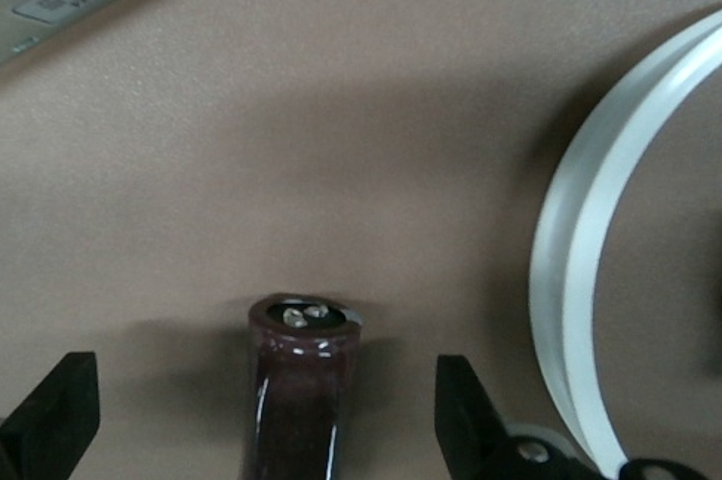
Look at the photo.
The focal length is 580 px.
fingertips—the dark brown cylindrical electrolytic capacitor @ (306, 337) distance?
3.3 cm.

